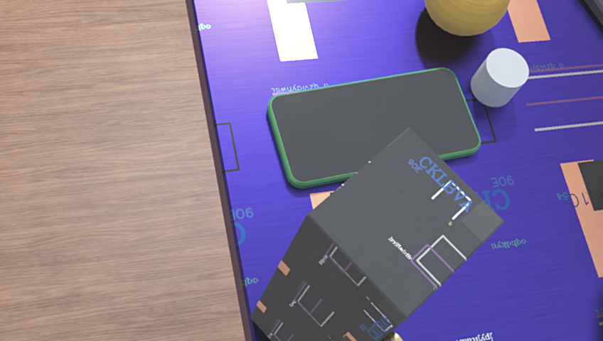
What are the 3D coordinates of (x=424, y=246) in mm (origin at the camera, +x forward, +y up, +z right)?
(374, -34, 54)

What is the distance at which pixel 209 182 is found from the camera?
55.71 inches

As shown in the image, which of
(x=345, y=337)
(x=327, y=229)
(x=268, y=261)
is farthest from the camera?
(x=268, y=261)

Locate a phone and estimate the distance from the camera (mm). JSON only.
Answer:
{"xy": [367, 123], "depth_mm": 600}

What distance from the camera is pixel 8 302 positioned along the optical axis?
4.180 feet

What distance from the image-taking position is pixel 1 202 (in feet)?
4.377

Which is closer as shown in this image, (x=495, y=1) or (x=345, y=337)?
(x=345, y=337)

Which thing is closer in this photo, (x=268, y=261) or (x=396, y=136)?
(x=268, y=261)

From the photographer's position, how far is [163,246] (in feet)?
4.445

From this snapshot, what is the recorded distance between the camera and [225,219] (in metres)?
0.584

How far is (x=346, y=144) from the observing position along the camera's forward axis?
59.0 cm

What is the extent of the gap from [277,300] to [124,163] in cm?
97.1

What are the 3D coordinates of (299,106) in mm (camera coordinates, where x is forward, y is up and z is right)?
(595, 45, -2)

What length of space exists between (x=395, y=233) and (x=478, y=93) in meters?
0.287

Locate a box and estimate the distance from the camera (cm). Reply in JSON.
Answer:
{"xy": [375, 249], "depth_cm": 36.9}

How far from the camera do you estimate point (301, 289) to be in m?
0.433

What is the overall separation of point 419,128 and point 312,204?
99 millimetres

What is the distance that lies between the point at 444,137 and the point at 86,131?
0.926 metres

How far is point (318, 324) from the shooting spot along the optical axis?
44.6 cm
